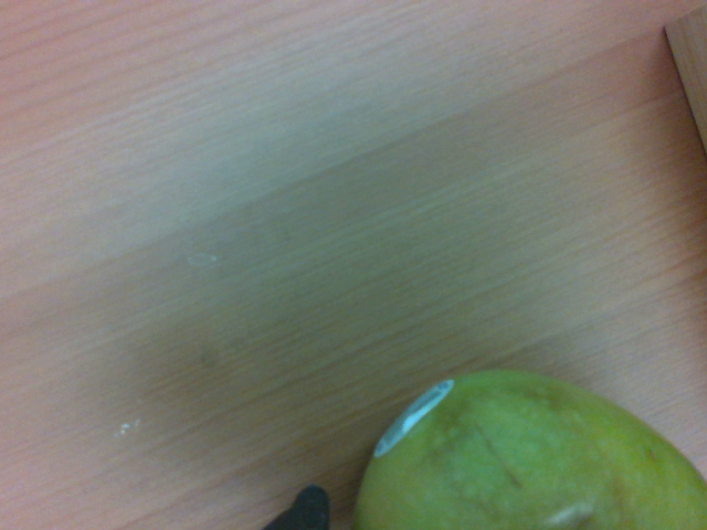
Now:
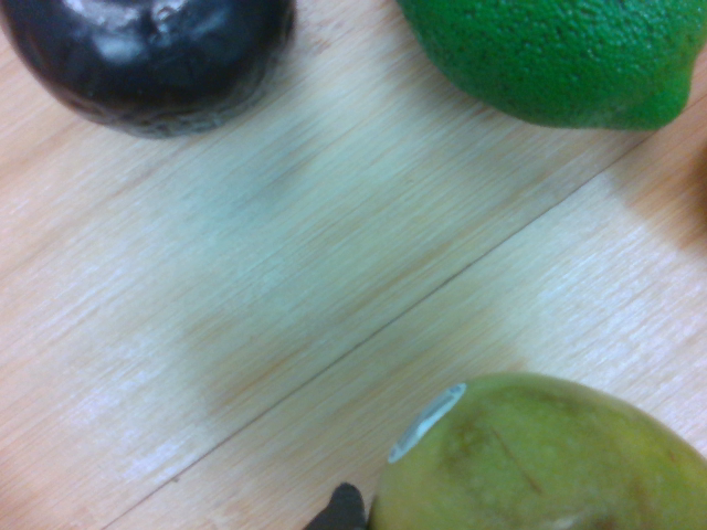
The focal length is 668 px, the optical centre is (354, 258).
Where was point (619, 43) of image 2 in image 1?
out of view
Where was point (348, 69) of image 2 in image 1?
out of view
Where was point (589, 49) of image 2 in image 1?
out of view
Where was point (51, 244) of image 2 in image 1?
out of view
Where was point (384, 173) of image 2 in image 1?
out of view
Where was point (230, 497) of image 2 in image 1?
out of view
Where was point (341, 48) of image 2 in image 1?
out of view
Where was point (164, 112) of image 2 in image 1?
out of view
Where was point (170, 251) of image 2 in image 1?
out of view
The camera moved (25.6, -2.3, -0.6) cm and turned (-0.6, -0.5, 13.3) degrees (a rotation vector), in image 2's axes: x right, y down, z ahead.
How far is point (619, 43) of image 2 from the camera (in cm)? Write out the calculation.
Same point in image 1: out of view, so can't triangulate
Depth ≈ 13.6 cm
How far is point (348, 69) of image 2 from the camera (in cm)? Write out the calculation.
Same point in image 1: out of view, so can't triangulate
Depth ≈ 18.8 cm
